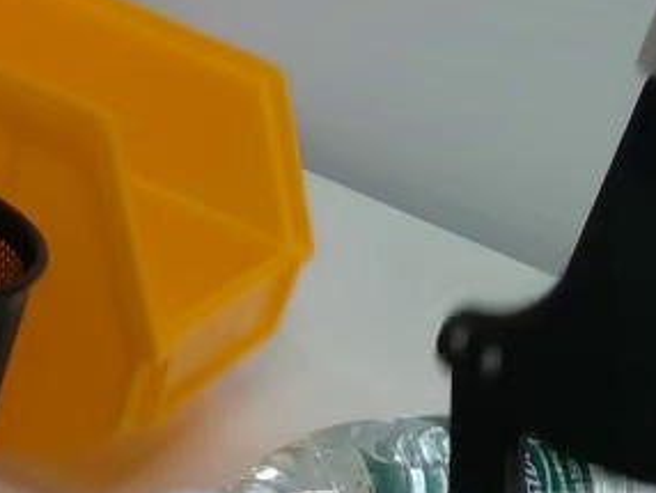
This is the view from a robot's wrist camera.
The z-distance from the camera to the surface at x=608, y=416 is 29.8 centimeters.
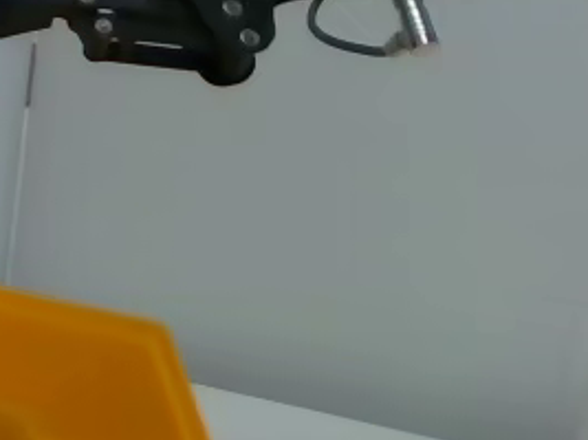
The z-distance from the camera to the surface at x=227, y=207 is 89.0 centimeters.
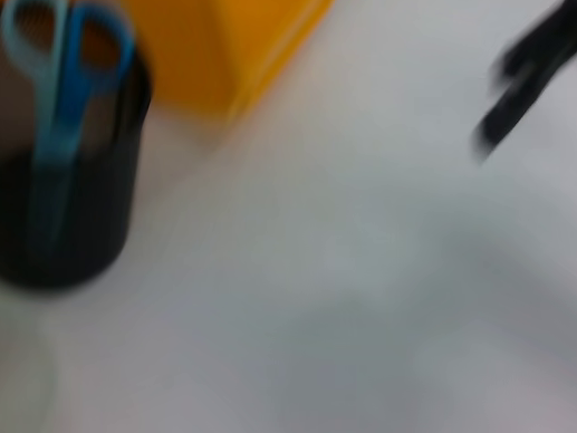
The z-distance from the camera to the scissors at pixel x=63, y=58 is 27.4 centimeters.
